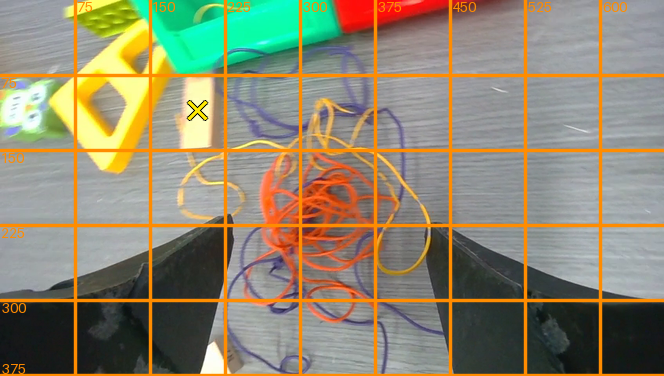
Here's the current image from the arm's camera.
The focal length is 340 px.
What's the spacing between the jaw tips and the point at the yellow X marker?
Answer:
0.159 m
